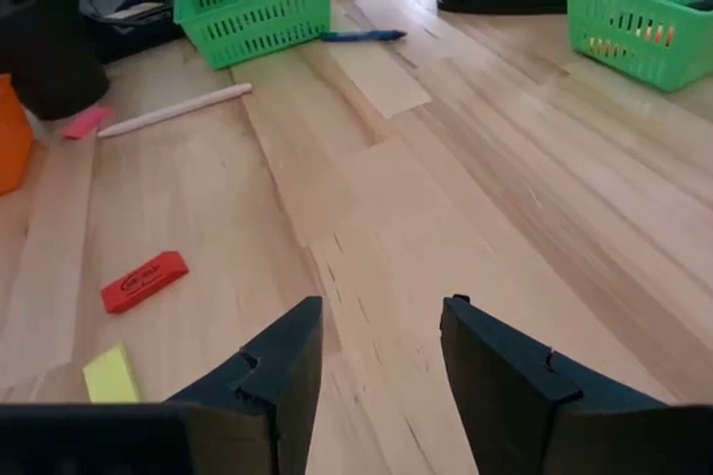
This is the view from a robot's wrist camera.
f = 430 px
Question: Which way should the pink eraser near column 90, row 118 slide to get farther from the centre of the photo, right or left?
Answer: left

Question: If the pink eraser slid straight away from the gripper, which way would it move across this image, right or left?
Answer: left

